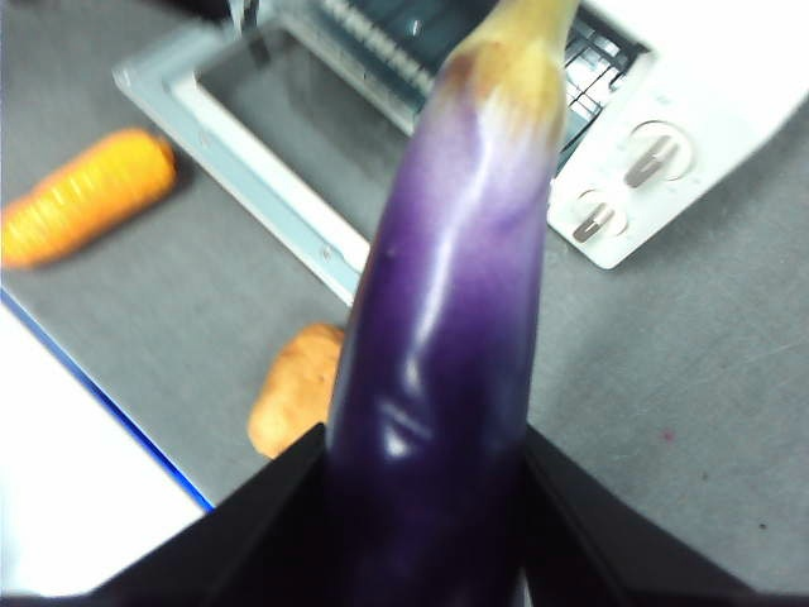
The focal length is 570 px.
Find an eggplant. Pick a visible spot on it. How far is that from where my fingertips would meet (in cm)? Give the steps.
Where the fingertips would meet: at (419, 438), depth ≈ 12.3 cm
Eggplant: at (455, 291), depth ≈ 9.1 cm
Ahead = object depth − fingertip depth = 9.1 − 12.3 = -3.2 cm
Right of the fingertips ≈ 0.6 cm
Down from the fingertips ≈ -3.1 cm
Distance = √(ahead² + right² + down²) = √((-3.2)² + 0.6² + (-3.1)²) = 4.5 cm
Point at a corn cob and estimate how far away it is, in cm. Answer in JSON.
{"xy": [89, 195], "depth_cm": 38.1}
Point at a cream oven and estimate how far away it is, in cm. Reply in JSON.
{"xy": [708, 76], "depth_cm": 26.6}
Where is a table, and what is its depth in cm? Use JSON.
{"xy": [683, 381], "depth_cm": 43.9}
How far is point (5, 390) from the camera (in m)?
0.37
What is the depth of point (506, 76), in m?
0.10
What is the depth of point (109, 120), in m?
0.44
